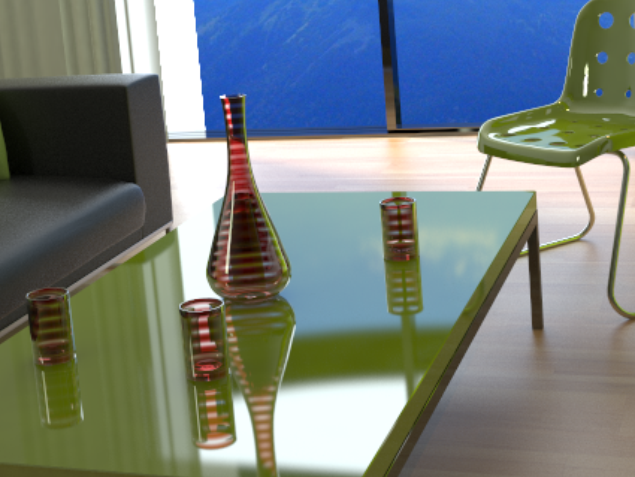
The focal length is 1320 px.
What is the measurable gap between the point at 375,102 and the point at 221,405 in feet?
33.9

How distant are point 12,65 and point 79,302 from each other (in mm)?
3976

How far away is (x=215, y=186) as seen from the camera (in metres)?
5.29

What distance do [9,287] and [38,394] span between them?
96cm

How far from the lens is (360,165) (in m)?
5.47

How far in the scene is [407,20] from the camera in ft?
39.5

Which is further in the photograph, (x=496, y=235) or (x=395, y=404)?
(x=496, y=235)

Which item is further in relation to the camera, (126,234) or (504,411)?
(126,234)

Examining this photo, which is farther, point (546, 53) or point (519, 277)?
point (546, 53)

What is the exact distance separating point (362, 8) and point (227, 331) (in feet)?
32.5

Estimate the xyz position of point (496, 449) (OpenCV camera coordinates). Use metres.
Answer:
(0.35, 0.41, 2.70)

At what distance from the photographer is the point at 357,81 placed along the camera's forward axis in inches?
481

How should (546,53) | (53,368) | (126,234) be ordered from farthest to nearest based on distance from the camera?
(546,53)
(126,234)
(53,368)

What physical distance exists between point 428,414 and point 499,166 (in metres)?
3.17

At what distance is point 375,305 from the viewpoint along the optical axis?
8.20ft

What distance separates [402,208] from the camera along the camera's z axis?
2.75 m

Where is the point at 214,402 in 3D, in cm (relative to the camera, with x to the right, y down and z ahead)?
(-16, 25, 208)

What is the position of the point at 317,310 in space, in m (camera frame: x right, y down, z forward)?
(0.00, 0.13, 2.50)

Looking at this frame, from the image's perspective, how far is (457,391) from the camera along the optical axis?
3007mm

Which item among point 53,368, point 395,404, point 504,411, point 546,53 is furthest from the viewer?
point 546,53

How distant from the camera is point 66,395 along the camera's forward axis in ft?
7.07

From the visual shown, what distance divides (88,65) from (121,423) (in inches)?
175

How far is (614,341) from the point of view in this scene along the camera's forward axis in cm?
324
